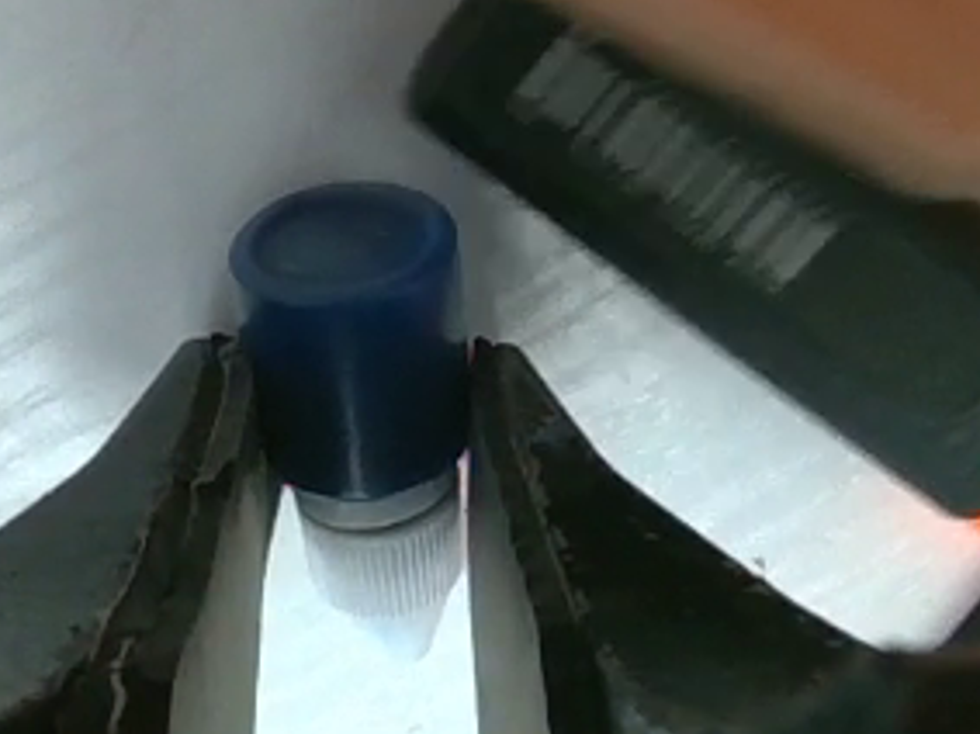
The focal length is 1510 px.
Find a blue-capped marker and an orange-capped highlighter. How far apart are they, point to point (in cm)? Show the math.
Blue-capped marker: at (341, 261), depth: about 13.1 cm
Orange-capped highlighter: at (860, 289), depth: about 13.6 cm
Offset across the image: about 4.7 cm
Depth offset = 13.6 - 13.1 = 0.5 cm
Distance = sqrt(offset across the image^2 + depth offset^2) = sqrt(4.7^2 + 0.5^2) = 4.7 cm
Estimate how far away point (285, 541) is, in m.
0.158
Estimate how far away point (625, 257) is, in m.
0.134
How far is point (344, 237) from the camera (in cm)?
13.4
